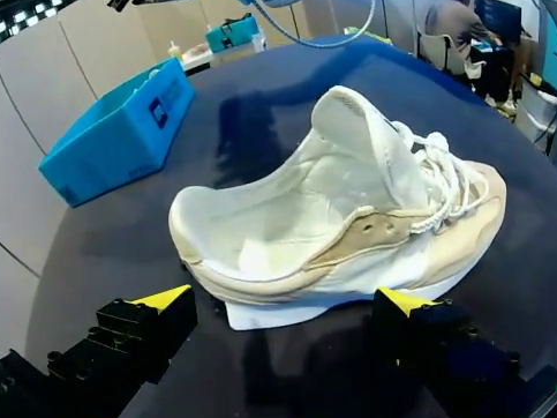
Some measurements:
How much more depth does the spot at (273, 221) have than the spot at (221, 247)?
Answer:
about 27 millimetres
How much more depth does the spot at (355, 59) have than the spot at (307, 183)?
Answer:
about 365 millimetres
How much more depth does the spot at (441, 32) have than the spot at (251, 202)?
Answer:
about 973 millimetres
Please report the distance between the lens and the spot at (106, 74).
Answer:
about 1711 millimetres
